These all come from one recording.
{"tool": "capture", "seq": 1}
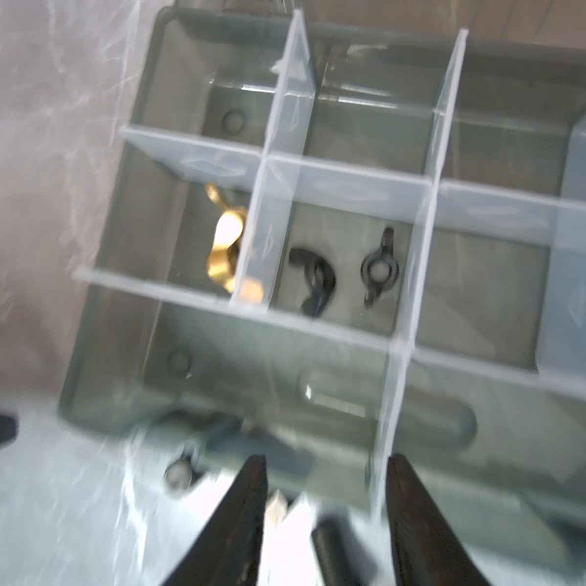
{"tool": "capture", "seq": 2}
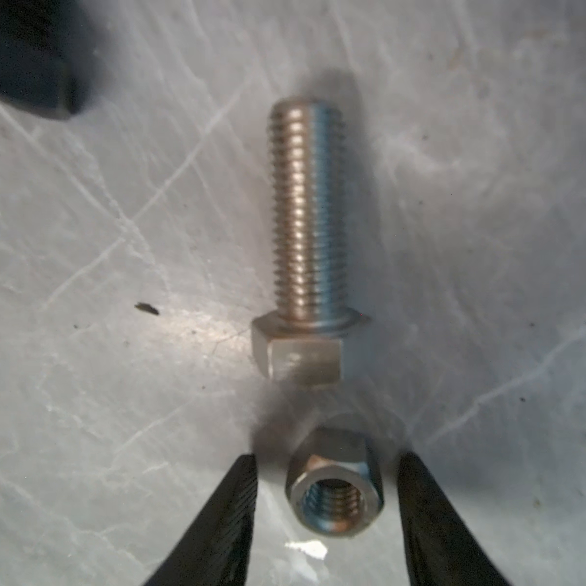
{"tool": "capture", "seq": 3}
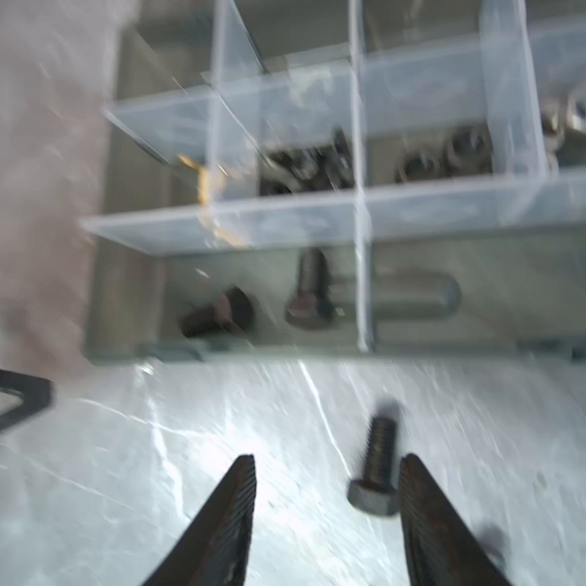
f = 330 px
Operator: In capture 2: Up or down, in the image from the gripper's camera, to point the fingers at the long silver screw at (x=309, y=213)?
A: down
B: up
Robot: B
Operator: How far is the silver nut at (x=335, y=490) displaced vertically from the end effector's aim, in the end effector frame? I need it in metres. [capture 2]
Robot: 0.003 m down
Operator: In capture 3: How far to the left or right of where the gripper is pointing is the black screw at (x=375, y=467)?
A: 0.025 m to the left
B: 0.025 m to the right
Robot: B
